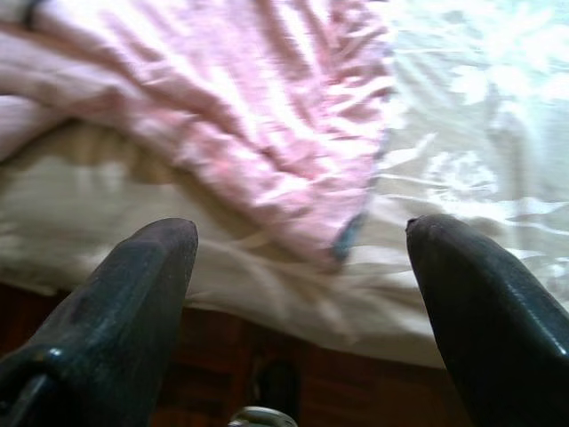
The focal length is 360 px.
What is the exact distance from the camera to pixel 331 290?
1.017 ft

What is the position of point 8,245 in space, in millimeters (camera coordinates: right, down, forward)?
(-238, 30, 309)

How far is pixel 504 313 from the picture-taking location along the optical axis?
62 mm

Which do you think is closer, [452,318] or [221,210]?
[452,318]

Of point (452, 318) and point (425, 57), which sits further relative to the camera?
point (425, 57)

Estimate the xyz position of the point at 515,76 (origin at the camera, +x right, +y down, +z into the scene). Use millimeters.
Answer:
(225, -129, 336)

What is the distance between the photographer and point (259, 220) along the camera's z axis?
0.290m

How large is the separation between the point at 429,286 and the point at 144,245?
69 mm

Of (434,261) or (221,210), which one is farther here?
(221,210)

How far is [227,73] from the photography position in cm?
27.9

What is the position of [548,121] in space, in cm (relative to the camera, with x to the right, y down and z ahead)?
(24.9, -8.3, 32.6)

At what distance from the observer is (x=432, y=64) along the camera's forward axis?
13.11 inches

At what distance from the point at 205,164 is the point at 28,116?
0.449 feet

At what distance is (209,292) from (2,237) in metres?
0.185

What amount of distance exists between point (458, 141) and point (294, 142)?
152 mm

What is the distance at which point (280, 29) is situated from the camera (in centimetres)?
30.2

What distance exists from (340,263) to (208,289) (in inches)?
4.71

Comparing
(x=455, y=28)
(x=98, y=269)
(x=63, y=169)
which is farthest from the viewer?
(x=455, y=28)

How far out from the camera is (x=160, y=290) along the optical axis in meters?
0.070

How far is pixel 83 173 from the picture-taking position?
29.7 centimetres

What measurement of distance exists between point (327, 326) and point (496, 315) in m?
0.265

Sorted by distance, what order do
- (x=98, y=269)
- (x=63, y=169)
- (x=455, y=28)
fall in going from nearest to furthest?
1. (x=98, y=269)
2. (x=63, y=169)
3. (x=455, y=28)

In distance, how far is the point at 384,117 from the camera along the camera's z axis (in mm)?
303
